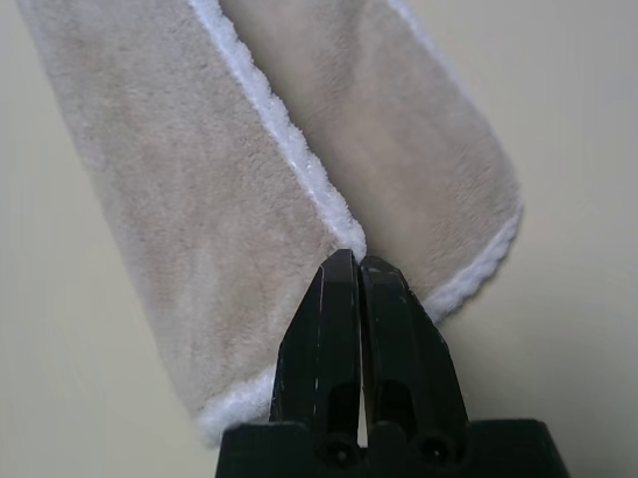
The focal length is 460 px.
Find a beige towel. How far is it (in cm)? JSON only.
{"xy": [226, 213], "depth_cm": 16.6}
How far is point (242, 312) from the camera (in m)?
0.156
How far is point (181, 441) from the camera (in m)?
0.168
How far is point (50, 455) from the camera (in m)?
0.169
